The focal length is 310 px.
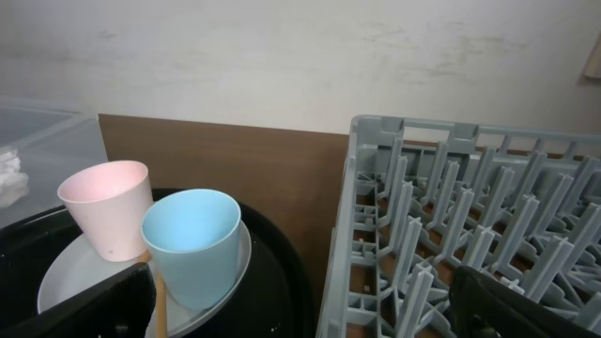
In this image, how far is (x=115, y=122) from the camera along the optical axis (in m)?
0.674

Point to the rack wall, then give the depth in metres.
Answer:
(366, 189), 0.423 metres

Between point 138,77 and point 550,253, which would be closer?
point 550,253

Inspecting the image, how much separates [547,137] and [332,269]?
1.228 ft

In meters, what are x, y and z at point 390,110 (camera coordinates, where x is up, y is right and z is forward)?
(0.111, 0.178, 0.586)

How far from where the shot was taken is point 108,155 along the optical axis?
53.8 centimetres

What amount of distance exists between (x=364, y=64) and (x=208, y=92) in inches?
12.71

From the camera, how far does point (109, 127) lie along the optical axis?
0.648m

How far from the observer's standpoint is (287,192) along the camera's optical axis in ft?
1.457

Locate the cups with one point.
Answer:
(192, 245)

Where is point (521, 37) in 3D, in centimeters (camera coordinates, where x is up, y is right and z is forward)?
(21.4, 36.5, 49.2)

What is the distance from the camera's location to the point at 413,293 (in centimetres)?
19.9

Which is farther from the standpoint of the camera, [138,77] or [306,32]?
[138,77]

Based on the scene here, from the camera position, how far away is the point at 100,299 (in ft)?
0.232

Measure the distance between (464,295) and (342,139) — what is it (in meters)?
0.527

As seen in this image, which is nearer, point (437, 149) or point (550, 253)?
point (550, 253)

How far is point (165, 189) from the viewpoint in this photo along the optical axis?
395mm

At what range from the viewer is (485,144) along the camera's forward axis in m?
0.438

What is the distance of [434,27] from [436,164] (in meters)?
0.252
